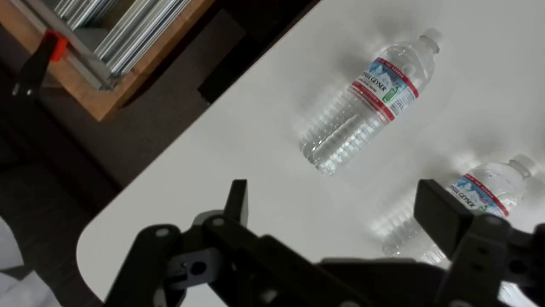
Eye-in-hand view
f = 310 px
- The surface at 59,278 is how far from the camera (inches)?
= 36.5
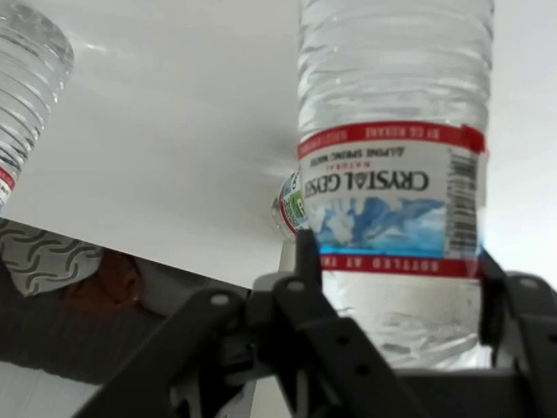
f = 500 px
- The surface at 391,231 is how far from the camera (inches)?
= 5.6
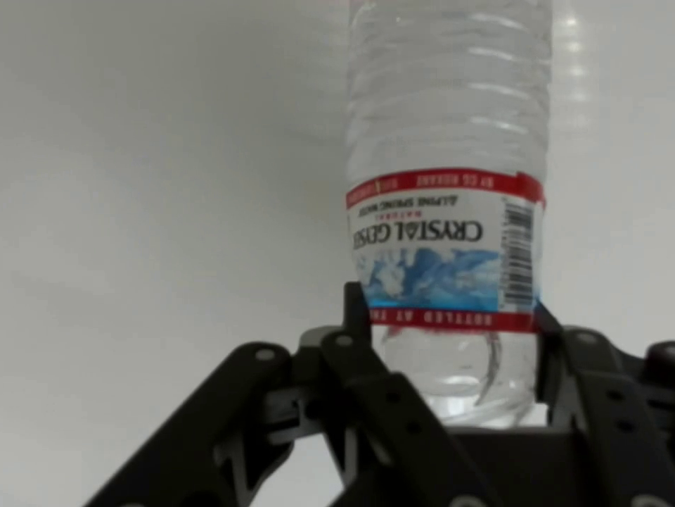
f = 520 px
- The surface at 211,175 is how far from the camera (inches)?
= 9.4
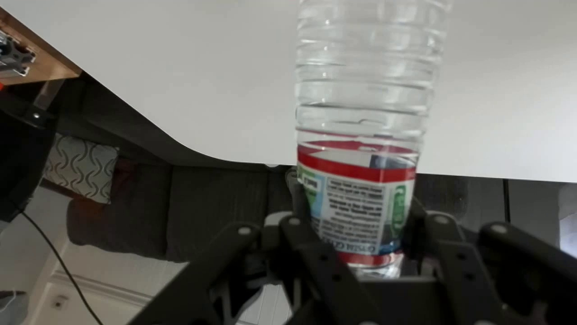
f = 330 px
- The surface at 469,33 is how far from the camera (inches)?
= 9.1
